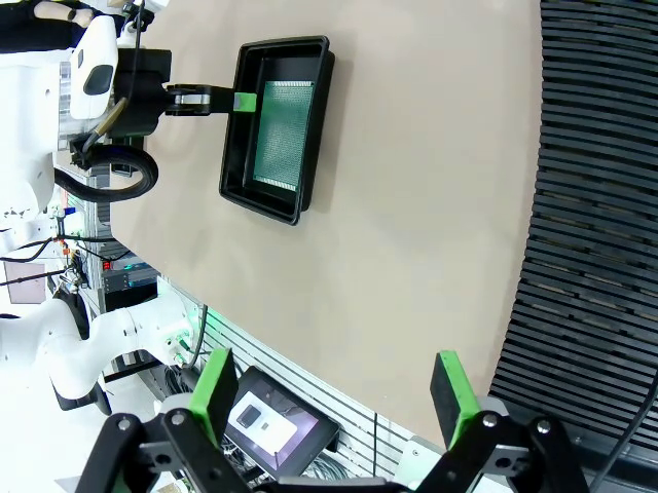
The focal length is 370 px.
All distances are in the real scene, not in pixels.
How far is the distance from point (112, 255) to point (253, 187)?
1.806 m

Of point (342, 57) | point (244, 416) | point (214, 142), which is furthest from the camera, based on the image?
point (244, 416)

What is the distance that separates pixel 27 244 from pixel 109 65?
1.750 m

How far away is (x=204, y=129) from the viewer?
499mm

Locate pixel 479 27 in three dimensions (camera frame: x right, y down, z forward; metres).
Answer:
(0.121, -0.184, 0.238)

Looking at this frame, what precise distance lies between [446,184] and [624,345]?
0.619 feet

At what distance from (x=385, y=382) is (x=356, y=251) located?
0.138m

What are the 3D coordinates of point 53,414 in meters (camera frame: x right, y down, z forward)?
(-2.488, 1.432, 2.441)

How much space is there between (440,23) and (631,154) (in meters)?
0.187

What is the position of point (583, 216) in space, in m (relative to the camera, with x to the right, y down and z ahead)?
(0.169, -0.027, 0.203)

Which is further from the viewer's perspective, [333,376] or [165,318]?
[165,318]

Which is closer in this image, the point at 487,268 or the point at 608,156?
the point at 608,156

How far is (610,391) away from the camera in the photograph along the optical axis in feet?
0.645

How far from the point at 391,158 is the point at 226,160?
8.02 inches

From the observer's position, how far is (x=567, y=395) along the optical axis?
220 millimetres

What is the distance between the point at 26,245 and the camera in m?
1.381

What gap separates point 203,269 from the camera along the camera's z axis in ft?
1.814

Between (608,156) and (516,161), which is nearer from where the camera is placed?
(608,156)

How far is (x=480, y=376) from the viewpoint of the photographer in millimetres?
290

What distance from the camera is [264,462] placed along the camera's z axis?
1.901ft

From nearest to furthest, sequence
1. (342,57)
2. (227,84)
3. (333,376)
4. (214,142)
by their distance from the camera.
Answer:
(342,57) < (333,376) < (227,84) < (214,142)

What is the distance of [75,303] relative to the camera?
5.324 feet

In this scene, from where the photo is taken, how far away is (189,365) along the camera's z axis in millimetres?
874
